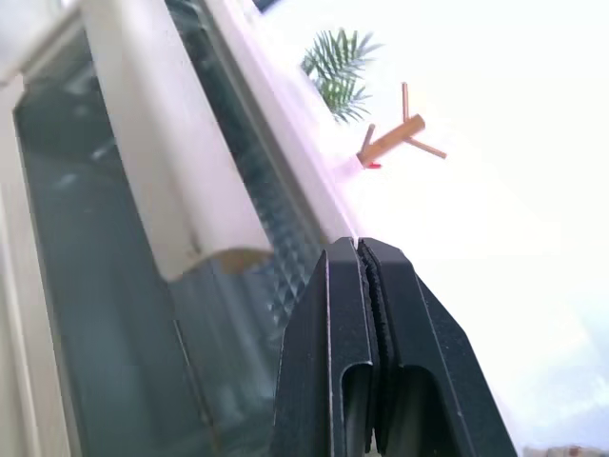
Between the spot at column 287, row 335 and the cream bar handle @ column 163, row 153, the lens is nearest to the spot at column 287, row 335.
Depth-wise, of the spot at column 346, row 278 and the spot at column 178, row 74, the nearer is the spot at column 346, row 278.
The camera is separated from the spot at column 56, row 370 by 14.3 cm.
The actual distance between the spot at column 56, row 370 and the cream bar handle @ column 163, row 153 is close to 10.1 cm.
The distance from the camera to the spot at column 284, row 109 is 13.8 cm.
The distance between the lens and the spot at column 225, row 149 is 12.7 cm.
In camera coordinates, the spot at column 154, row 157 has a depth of 10.6 cm.
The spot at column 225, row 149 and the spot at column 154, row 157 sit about 2.7 cm from each other.
